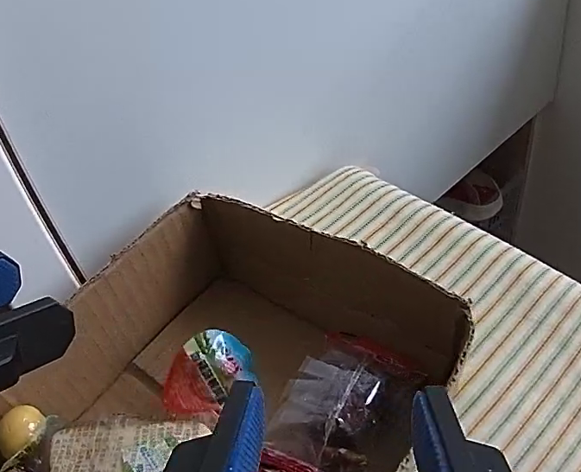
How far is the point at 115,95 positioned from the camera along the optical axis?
24.9cm

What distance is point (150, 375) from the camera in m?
0.27

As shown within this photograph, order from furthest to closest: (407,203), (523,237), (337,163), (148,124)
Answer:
1. (523,237)
2. (337,163)
3. (407,203)
4. (148,124)

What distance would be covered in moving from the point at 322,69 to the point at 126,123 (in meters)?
0.14

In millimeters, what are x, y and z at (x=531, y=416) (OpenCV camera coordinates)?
(115, 86, 228)

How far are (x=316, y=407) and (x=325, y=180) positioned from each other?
0.20m

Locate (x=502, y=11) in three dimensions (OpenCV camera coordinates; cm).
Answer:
(20.1, -22.2, 45.8)

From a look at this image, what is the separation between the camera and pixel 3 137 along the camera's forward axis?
216 millimetres

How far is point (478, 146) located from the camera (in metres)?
0.56

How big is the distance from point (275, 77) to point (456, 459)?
27.2 cm

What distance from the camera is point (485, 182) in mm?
698

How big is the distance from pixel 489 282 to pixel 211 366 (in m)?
0.16

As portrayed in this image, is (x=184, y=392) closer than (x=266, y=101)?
Yes

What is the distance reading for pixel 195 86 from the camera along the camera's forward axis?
28.1 centimetres

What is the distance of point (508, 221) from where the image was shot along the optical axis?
2.640 feet

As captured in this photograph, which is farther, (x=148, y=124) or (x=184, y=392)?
(x=148, y=124)

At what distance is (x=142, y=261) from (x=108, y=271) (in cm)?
2.1

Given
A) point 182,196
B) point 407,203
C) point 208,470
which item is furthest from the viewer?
point 407,203

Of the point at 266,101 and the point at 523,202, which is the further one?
the point at 523,202

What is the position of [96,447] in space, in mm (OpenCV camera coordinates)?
(-87, 91, 209)

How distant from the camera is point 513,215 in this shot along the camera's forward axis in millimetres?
803

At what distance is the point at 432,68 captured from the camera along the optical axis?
0.43 m

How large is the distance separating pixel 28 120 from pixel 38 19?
0.05m
